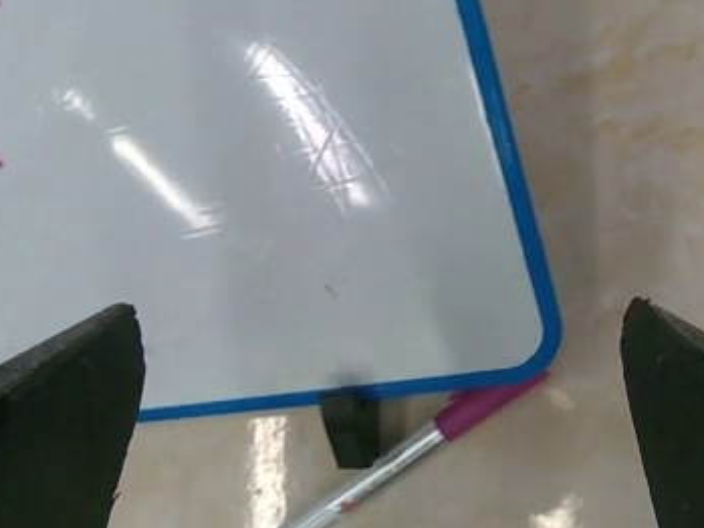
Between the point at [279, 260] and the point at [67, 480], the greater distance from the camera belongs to the point at [279, 260].
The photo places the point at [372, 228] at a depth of 24.9 centimeters.
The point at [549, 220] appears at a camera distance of 28.8 centimeters.
